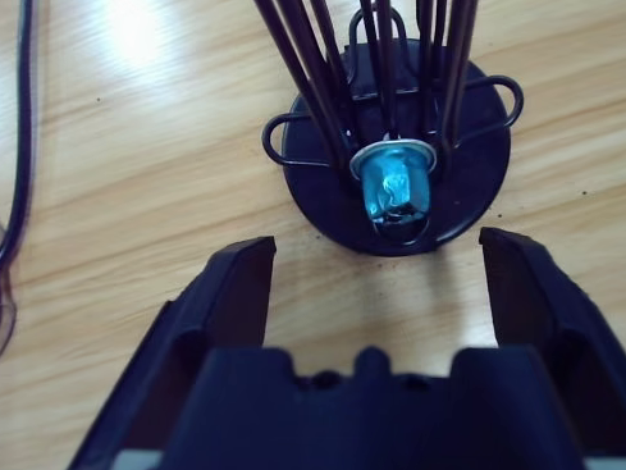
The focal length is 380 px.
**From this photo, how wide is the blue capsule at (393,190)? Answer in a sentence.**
My estimate is 2.7 cm.

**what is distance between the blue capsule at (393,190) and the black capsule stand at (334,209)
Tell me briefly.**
About 4.5 cm apart.

